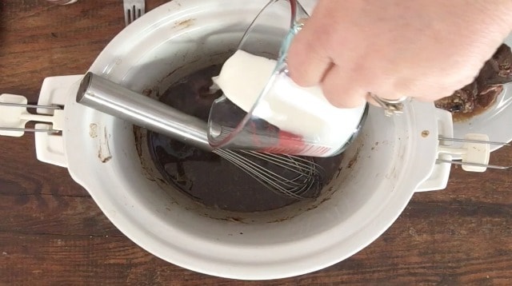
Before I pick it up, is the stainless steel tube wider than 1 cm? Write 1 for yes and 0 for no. 1
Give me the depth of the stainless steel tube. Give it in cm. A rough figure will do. 75 cm
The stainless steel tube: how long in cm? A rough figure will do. 12 cm
